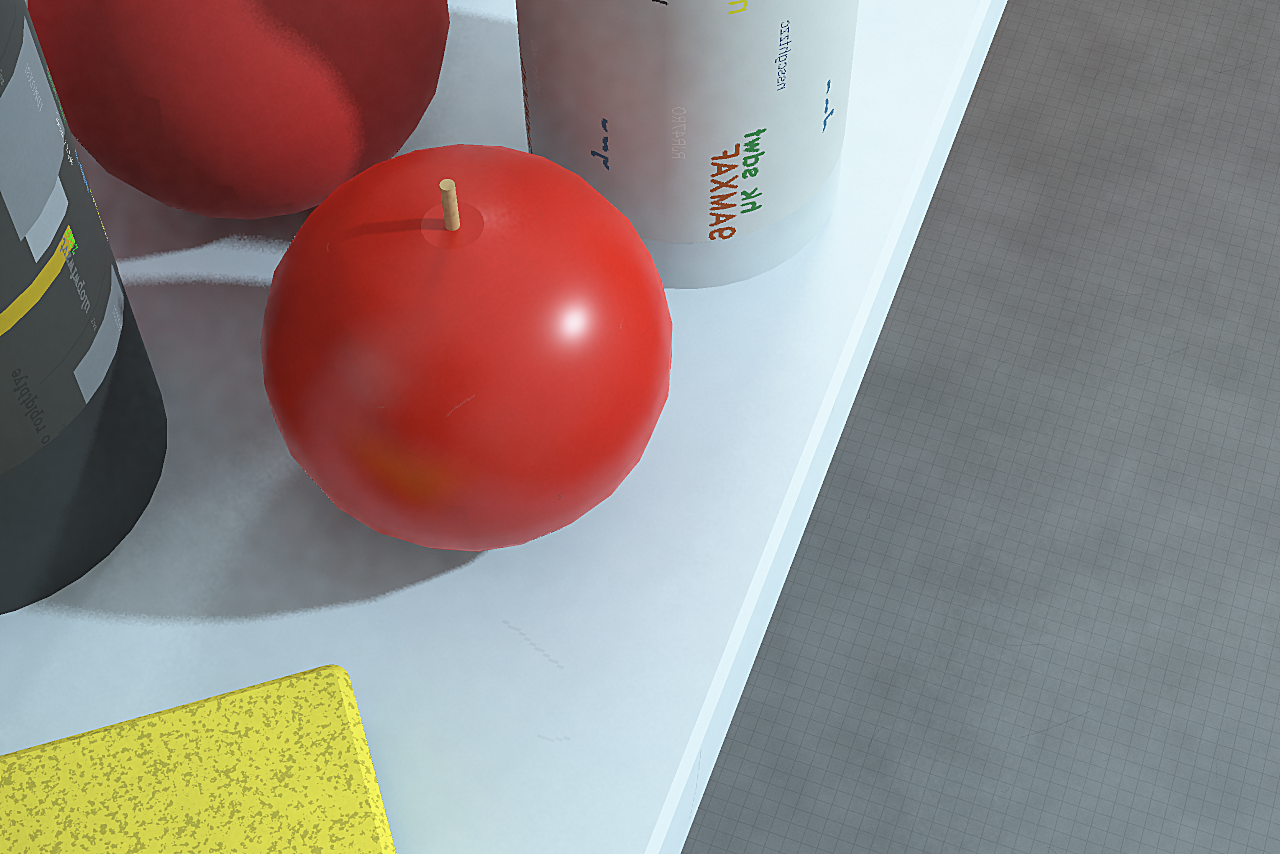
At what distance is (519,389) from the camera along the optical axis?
33.4 centimetres

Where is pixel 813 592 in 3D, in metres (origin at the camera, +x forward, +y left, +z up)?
(1.331, -0.114, -0.109)

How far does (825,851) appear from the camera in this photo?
1.23 metres

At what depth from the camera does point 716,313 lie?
0.42 metres

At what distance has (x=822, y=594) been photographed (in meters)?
1.33

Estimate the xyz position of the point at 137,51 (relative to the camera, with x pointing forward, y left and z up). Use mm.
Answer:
(375, 93, 70)

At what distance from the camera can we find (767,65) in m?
0.37

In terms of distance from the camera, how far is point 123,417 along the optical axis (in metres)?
0.37

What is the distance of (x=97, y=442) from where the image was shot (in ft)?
1.19

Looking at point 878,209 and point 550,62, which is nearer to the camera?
point 550,62

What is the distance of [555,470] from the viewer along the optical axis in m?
0.34

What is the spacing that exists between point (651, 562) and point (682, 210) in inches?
2.79

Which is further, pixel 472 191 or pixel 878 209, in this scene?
pixel 878 209

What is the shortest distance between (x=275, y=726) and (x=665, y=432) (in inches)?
4.06

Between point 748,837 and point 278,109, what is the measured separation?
0.92 metres

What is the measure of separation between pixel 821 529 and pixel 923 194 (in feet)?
3.01

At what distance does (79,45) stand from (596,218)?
0.11 meters

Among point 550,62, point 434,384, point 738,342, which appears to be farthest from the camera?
point 738,342

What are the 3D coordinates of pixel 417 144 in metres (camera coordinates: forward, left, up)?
(0.444, 0.049, 0.062)

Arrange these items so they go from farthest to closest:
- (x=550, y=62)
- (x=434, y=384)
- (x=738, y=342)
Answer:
(x=738, y=342)
(x=550, y=62)
(x=434, y=384)

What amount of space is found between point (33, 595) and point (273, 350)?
0.07 meters

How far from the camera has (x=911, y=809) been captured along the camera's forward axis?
4.076ft

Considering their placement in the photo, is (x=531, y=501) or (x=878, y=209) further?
(x=878, y=209)
